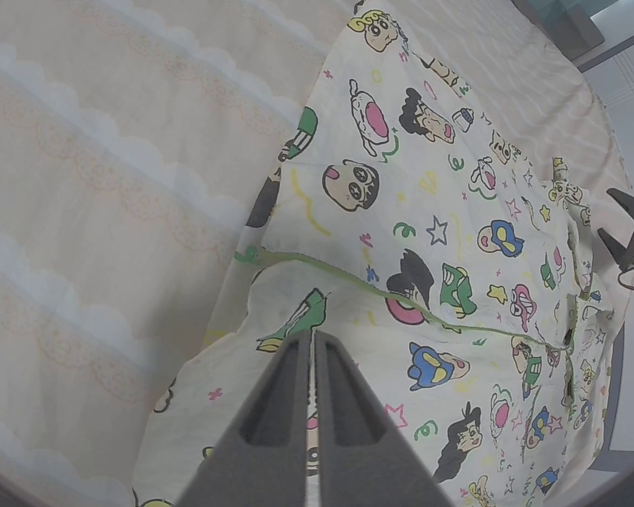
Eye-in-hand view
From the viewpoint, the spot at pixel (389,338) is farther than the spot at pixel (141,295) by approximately 6 centimeters.
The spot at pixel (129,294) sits 12 centimeters from the camera.
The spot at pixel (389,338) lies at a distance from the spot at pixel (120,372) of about 15 centimeters.
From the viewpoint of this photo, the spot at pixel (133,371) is 11 centimeters away.
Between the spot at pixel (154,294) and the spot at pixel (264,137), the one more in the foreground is the spot at pixel (154,294).
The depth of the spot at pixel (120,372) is 11 centimeters.
